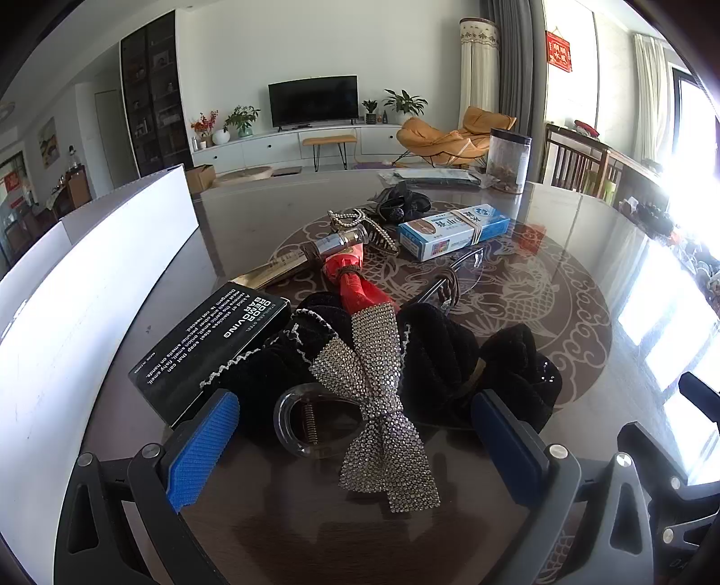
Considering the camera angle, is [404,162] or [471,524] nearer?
[471,524]

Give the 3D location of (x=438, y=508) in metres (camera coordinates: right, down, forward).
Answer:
(0.037, 0.085, 0.093)

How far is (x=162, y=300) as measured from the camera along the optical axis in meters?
0.221

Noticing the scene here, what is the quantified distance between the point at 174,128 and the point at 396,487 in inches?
135.83

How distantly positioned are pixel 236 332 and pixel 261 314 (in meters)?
0.019

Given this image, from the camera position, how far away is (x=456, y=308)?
0.605 feet

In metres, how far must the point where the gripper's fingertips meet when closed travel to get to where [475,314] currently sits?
0.105

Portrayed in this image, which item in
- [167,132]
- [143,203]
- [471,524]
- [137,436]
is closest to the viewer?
[471,524]

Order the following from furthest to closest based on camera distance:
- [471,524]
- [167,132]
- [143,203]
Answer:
1. [167,132]
2. [143,203]
3. [471,524]

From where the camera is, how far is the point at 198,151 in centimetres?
223.1

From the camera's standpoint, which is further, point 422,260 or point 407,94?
point 407,94

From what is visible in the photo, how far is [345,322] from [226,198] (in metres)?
0.388

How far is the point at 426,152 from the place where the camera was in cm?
167.5

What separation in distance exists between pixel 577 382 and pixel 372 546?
0.507ft

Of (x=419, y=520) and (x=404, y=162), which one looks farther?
(x=404, y=162)

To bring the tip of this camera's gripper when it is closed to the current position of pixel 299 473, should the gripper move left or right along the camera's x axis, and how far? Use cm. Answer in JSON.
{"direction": "left", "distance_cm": 2.4}

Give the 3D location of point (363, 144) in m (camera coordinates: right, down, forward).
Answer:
(0.109, -1.648, 2.318)

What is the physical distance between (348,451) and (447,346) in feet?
0.196

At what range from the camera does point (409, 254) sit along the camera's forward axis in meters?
0.237

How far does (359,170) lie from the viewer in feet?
1.502

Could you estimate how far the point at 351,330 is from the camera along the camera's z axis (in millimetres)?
132

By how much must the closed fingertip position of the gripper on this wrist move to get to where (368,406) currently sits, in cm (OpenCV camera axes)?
(0.6, 0.0, -3.1)

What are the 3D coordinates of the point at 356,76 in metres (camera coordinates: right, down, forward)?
(0.039, -2.318, 1.955)

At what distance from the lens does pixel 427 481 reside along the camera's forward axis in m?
0.084

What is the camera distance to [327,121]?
2306 mm

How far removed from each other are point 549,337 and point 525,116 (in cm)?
270.1

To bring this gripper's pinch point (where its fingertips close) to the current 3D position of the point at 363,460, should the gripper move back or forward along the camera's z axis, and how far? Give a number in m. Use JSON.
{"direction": "back", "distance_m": 0.037}
